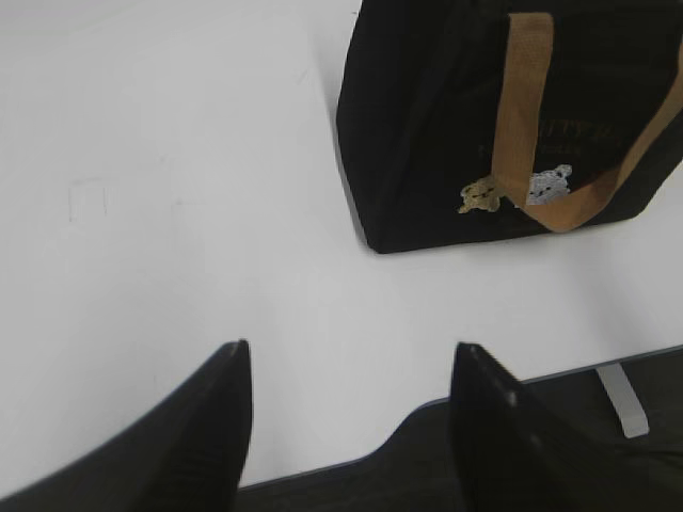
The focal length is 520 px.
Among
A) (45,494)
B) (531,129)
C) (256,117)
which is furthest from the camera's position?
(256,117)

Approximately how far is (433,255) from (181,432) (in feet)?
1.13

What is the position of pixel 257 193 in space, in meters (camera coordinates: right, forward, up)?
(-0.069, 0.418, 0.038)

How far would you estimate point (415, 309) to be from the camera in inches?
15.14

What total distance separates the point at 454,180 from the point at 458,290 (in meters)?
0.09

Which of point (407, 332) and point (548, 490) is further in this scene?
point (407, 332)

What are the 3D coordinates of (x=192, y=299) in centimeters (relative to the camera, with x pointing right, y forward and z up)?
(-10.7, 37.0, -4.1)

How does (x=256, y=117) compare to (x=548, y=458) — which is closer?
(x=548, y=458)

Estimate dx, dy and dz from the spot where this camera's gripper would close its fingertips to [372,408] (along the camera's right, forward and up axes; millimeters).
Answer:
(17, 230, -79)

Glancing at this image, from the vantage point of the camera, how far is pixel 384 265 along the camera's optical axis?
39.9cm

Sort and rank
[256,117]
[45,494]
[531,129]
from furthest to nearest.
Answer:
[256,117]
[531,129]
[45,494]

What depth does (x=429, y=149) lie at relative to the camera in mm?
322

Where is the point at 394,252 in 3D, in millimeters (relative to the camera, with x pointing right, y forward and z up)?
(38, 402, -9)

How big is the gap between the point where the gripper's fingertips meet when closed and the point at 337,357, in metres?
0.25

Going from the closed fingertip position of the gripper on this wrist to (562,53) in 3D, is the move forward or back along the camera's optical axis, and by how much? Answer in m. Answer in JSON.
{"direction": "forward", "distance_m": 0.162}

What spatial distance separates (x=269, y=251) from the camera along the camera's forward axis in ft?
1.29

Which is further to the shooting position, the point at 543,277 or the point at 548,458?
the point at 543,277

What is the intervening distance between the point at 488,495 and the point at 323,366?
270 mm

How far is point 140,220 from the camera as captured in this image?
1.305ft

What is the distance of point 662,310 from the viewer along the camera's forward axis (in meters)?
0.41

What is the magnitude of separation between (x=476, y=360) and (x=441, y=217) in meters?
0.28

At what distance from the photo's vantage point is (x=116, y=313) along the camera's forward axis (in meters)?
0.36

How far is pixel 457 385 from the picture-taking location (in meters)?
0.11

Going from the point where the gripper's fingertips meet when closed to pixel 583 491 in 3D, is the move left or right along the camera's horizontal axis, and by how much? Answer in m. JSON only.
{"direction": "right", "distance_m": 0.028}

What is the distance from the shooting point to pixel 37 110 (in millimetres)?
441

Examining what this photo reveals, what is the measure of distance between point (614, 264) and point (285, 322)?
264 millimetres

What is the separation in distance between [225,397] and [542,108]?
273 mm
